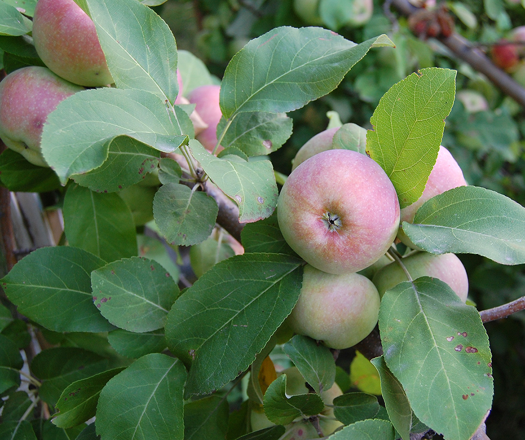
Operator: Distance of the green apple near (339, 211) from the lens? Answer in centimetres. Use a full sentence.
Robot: In this image, the depth of the green apple near (339, 211) is roughly 33.2 cm.
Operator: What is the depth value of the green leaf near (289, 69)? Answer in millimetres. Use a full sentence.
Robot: The green leaf near (289, 69) has a depth from the camera of 367 mm.
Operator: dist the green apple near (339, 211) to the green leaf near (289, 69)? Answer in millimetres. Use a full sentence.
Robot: The estimated distance from the green leaf near (289, 69) to the green apple near (339, 211) is 95 mm.
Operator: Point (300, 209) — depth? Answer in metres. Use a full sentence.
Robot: From the viewpoint of this photo, point (300, 209) is 0.333 m away.
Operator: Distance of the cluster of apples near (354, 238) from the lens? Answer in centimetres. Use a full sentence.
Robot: The cluster of apples near (354, 238) appears at a camera distance of 33.1 cm.
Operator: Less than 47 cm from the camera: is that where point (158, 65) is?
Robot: Yep.
